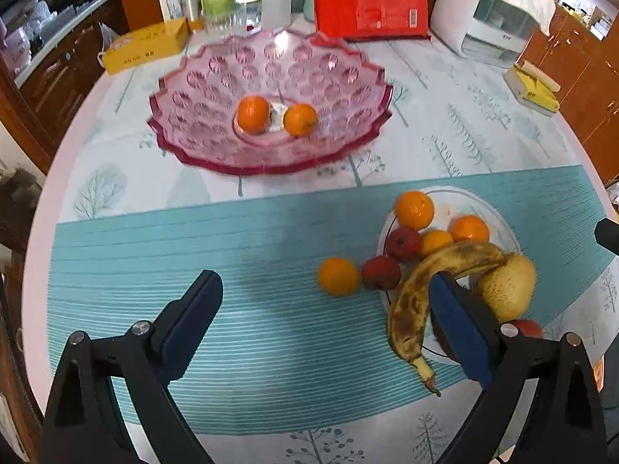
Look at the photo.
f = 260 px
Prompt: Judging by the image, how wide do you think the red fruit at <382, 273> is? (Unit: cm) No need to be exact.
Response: about 3 cm

